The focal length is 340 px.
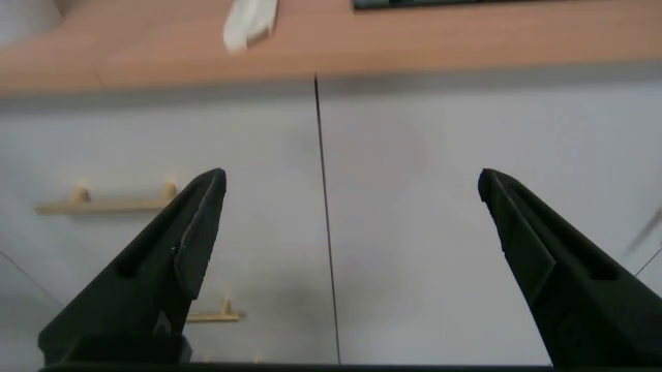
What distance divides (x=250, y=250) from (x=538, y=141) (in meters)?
0.369

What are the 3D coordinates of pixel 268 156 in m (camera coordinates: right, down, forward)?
(-0.061, -0.028, 0.345)

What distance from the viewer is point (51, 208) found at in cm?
37.0

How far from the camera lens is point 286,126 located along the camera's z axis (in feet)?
1.048

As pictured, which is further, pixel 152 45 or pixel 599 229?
pixel 599 229

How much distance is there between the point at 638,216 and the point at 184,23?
23.45 inches

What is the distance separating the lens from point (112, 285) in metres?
0.071

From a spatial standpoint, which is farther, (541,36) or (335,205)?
(335,205)

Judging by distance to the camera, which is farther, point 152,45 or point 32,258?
point 32,258

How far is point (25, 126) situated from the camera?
0.303 metres

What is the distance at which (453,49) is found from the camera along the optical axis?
0.851 feet

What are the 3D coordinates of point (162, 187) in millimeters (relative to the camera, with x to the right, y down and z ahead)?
(-179, 4, 366)

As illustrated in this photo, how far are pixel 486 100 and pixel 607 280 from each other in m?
0.269

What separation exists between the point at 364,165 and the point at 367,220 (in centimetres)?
9.5

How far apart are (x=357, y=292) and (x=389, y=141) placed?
321mm

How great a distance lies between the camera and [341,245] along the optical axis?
466 millimetres

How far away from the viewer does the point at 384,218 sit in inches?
16.89

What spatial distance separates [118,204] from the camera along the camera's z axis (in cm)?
36.9

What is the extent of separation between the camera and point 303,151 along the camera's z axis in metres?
0.342

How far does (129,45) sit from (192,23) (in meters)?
0.053

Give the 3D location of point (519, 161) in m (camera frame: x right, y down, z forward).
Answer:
(0.210, -0.024, 0.368)
